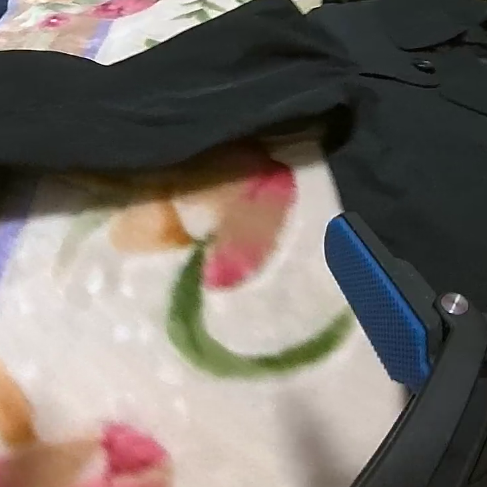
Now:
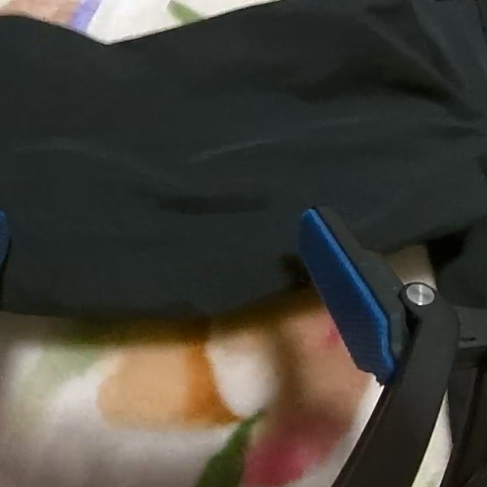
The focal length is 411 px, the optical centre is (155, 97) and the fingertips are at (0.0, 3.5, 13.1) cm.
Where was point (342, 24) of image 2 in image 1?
[241, 25]
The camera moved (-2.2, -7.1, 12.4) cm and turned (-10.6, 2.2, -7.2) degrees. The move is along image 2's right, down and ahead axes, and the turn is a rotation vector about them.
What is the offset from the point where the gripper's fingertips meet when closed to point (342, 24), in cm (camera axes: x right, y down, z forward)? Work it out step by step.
In image 1: (241, 25)
Lens distortion: too large to triangulate
Depth ≈ 18.3 cm
Right of the camera ≈ 9.1 cm
Down from the camera ≈ -3.5 cm
From the fingertips = (right, down, depth) - fingertips = (9.1, -3.5, 18.3) - (0.0, 3.5, 13.1) = (9.1, -7.0, 5.2) cm
Between the fingers? no
